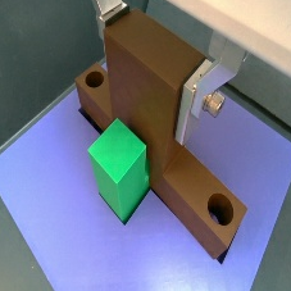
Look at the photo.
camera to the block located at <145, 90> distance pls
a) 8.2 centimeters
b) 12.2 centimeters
b
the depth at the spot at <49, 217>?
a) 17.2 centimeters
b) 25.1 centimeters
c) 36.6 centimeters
a
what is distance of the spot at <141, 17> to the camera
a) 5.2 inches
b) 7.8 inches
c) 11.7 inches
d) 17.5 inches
a
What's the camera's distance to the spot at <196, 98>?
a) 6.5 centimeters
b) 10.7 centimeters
b
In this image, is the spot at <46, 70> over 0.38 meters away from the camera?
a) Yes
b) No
b
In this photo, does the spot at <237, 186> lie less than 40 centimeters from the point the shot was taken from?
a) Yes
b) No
a
